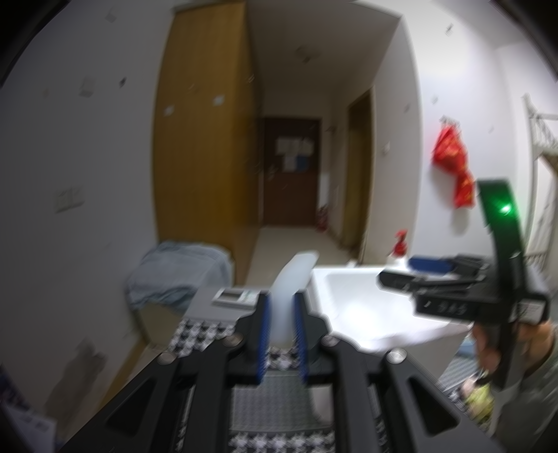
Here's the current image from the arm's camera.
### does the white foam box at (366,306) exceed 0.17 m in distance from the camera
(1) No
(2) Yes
(2)

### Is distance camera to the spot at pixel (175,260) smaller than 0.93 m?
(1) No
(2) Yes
(1)

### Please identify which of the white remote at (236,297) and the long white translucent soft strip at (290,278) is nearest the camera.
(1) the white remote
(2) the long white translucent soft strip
(2)

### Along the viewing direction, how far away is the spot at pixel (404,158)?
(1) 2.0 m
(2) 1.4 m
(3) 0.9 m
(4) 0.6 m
(2)

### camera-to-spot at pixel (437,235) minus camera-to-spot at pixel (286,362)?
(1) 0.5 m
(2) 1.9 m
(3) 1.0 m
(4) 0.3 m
(3)

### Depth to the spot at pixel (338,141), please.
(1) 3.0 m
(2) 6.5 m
(1)

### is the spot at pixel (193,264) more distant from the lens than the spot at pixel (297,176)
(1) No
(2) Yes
(1)

